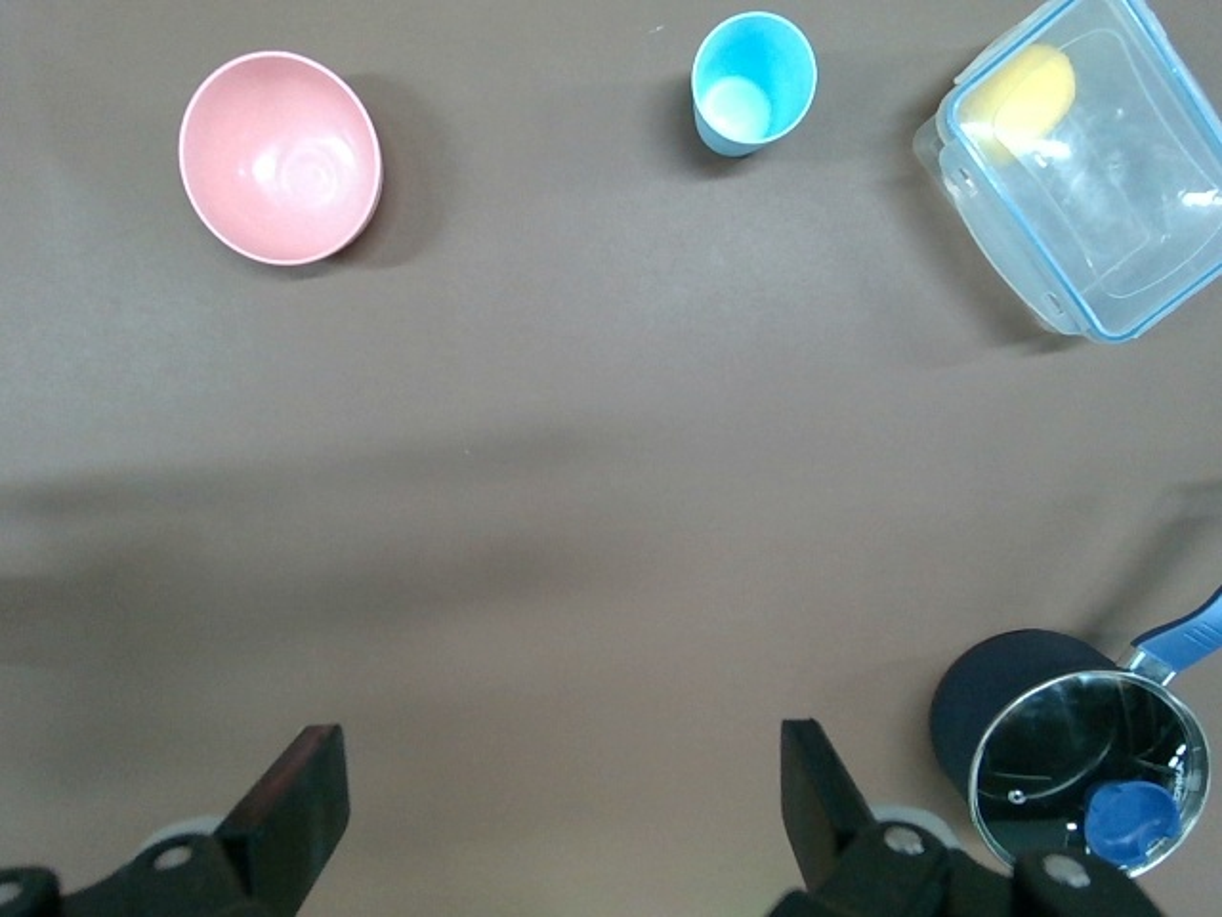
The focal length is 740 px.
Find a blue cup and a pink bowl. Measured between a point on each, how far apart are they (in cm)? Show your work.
Blue cup: at (753, 71), depth ≈ 50.2 cm
Pink bowl: at (277, 142), depth ≈ 51.7 cm
Offset in the image plane ≈ 33.5 cm
Depth offset = 51.7 - 50.2 = 1.5 cm
Distance = √(offset in the image plane² + depth offset²) = √(33.5² + 1.5²) = 33.5 cm
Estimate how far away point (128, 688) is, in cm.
61.2
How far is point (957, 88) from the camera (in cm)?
45.9
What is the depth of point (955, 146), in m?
0.466
